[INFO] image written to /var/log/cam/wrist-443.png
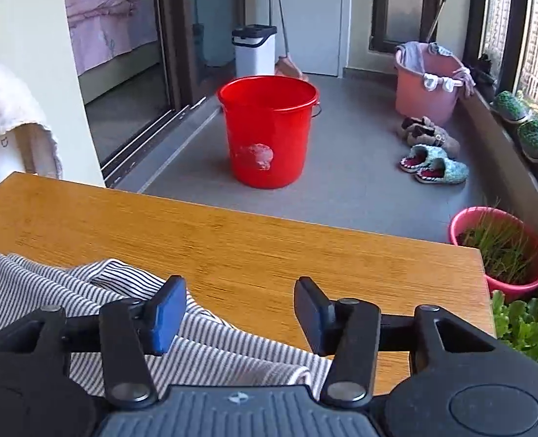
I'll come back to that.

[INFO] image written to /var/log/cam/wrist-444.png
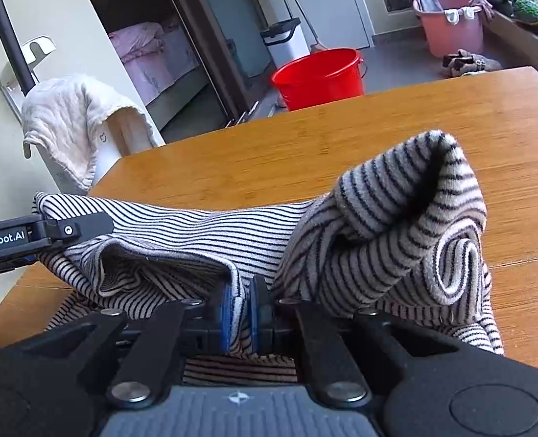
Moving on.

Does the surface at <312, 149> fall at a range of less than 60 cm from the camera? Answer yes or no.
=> yes
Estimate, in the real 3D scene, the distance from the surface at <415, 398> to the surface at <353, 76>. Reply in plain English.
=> Straight-line distance, the surface at <415, 398> to the surface at <353, 76>: 123.2 cm.
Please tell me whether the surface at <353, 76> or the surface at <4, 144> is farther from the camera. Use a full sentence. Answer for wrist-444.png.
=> When the surface at <353, 76> and the surface at <4, 144> are compared by camera distance, the farther is the surface at <353, 76>.
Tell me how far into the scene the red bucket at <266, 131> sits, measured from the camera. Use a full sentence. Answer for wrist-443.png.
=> The red bucket at <266, 131> sits 112.9 cm from the camera.
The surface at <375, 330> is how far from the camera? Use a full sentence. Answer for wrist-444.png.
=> Measured from the camera, the surface at <375, 330> is 8.0 cm away.
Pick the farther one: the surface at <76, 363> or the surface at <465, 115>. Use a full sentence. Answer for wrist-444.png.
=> In terms of distance to the camera, between the surface at <76, 363> and the surface at <465, 115> the larger belongs to the surface at <465, 115>.
